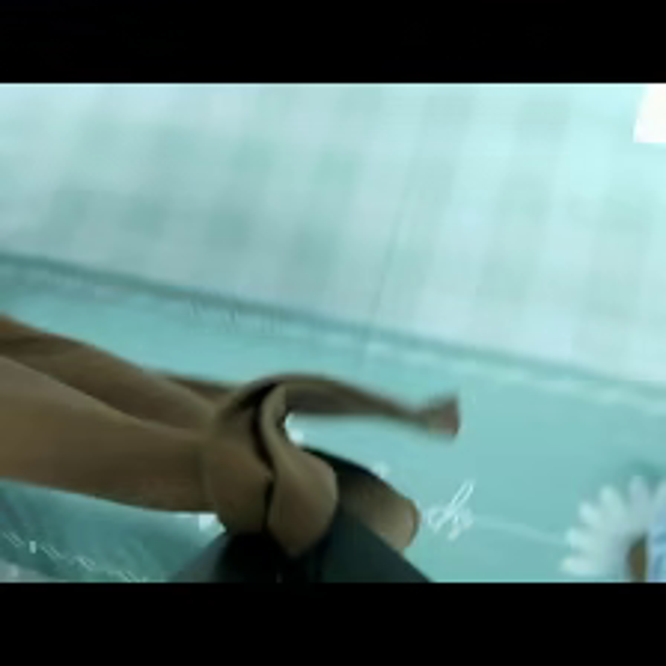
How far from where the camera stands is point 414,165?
1.959ft

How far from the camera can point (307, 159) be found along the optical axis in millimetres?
618

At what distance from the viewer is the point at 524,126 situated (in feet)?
1.93

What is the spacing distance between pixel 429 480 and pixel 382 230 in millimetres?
217

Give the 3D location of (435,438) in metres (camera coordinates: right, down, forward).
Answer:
(0.113, 0.053, 0.528)

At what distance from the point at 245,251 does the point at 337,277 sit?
8.7cm

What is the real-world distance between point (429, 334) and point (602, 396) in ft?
0.45

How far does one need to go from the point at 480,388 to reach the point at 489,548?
121mm

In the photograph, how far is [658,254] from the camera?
0.54 metres

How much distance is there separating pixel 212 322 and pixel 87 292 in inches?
4.65

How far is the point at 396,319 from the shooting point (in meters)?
0.56

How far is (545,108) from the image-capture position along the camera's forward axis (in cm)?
58.7

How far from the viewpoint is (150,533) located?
1.630ft

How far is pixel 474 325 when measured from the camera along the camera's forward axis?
0.55 meters

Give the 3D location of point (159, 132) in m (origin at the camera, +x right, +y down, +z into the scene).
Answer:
(-0.125, -0.228, 0.653)

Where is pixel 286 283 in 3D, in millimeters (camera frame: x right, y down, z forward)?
(-2, -74, 588)

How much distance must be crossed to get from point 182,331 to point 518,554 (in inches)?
12.75

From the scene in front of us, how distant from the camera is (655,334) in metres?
0.52
